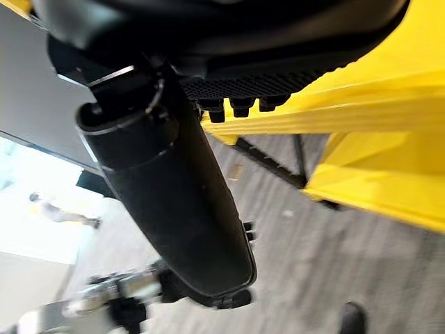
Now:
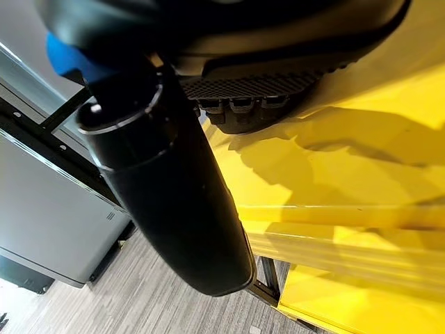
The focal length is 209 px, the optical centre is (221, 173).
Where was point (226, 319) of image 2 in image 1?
[267, 206]
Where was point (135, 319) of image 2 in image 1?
hidden
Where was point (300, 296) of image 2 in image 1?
[325, 181]
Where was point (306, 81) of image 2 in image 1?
on the gripper
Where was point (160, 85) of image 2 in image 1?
on the gripper
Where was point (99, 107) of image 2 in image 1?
on the gripper
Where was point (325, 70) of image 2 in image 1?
on the gripper
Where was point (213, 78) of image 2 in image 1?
on the gripper
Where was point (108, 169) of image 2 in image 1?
on the gripper
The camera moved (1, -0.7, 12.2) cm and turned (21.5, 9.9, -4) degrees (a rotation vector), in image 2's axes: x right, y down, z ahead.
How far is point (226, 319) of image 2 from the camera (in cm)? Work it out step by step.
Same point in image 1: (267, 206)
Lens distortion: small
With the camera's turn undone = (267, 206) rotated by (-21.5, -9.9, 4) degrees = (228, 297)
Disparity in y = 297 - 319 = -22 px
Pixels from centre = 297 - 173 = 124 px
Depth = (focal length * move down - pixels from centre * move ahead) / disparity = (209 * (-0.7) - 124 * 12.2) / (-22) = (-146.3 - 1512.8) / (-22) = -1659.1 / (-22) = 75.4 cm
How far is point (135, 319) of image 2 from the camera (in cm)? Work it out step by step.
Same point in image 1: hidden, so can't triangulate
Estimated depth ≈ 108.0 cm
